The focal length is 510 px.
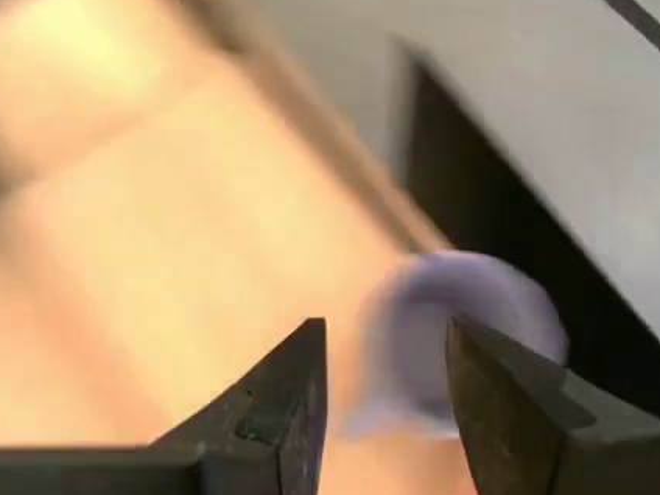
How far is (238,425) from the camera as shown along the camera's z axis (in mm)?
62

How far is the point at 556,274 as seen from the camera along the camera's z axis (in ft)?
1.626

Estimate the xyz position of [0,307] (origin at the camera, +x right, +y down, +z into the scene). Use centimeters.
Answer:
(-24.7, 4.5, 37.9)

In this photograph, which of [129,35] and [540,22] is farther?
[540,22]

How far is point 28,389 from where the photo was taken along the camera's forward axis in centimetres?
36.3

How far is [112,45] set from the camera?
44.1cm

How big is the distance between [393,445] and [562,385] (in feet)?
0.880

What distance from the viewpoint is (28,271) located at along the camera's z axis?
0.387 meters

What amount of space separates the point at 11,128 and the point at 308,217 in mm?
266

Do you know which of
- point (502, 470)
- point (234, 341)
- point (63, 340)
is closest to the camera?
point (502, 470)

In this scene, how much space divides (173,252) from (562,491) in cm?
32.0

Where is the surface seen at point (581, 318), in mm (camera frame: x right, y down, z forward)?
(242, 68, 481)

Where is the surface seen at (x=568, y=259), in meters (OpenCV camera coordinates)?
(0.240, 0.012, 0.504)

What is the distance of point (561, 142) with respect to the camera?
59.5 centimetres

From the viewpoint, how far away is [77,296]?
0.382 meters

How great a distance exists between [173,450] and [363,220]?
325 mm

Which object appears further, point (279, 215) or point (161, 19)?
point (161, 19)

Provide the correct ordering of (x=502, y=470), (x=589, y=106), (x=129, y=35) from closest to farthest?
(x=502, y=470), (x=129, y=35), (x=589, y=106)

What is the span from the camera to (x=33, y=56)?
1.434 ft

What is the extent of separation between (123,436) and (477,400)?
0.338 m

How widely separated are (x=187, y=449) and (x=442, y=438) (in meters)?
0.312

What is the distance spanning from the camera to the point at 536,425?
66 millimetres

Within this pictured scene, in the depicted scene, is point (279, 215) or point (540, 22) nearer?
point (279, 215)
